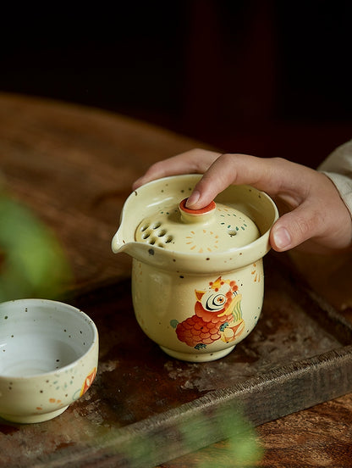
[request] If you measured the longest edge of the perforated lid at x=197, y=228 and of the ceramic gaiwan teapot at x=196, y=264, which would be greater?
[reply] the ceramic gaiwan teapot
[request] Depth of the perforated lid at x=197, y=228 from the viewer? Report lengths in cm. Say it as you would aloud.
[reply] sixty-two centimetres
